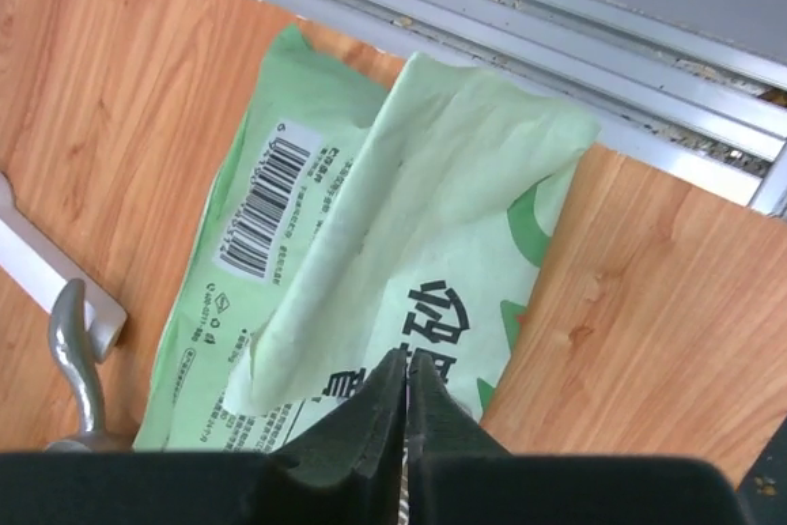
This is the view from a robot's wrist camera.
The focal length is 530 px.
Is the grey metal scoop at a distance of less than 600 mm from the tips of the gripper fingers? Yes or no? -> yes
